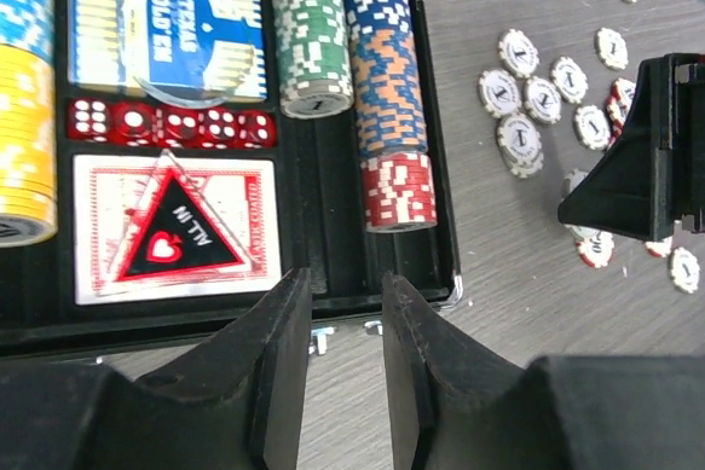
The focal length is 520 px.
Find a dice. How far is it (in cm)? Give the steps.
Pixel: (87, 109)
Edges: (88, 99), (88, 140)
Apparent span = 140 - 99 = 41 px
Actual span: about 1.9 cm
Depth = focal length * actual span / apparent span = 520 * 1.9 / 41 = 24.1 cm
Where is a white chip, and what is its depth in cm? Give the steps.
Pixel: (497, 83)
Edges: (490, 69), (507, 114)
Apparent span = sqrt((507 - 490)^2 + (114 - 69)^2) = 48 px
Actual span: about 3.6 cm
Depth = focal length * actual span / apparent span = 520 * 3.6 / 48 = 39.0 cm
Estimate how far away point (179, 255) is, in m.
0.233
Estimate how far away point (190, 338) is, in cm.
22.4
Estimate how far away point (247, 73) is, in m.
0.261
